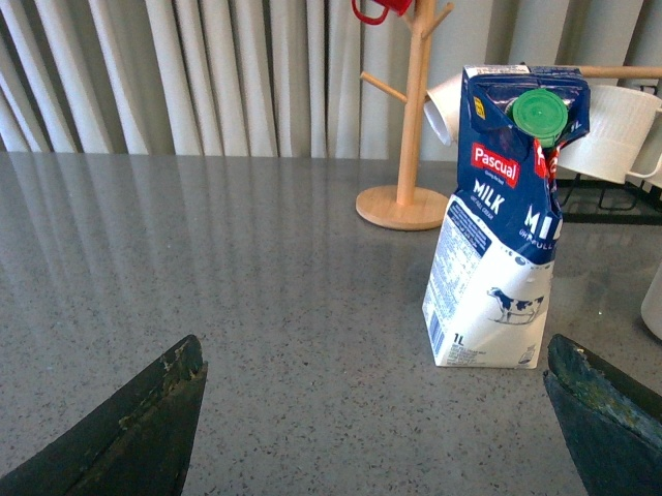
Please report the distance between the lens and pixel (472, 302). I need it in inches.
about 10.4 in
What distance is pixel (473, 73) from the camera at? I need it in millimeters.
about 241 mm
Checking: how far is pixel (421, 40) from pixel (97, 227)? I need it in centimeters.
about 42.5 cm
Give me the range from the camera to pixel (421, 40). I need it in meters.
about 0.428 m
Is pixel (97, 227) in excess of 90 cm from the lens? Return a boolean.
false
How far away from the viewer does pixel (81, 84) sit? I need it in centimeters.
about 70.4 cm
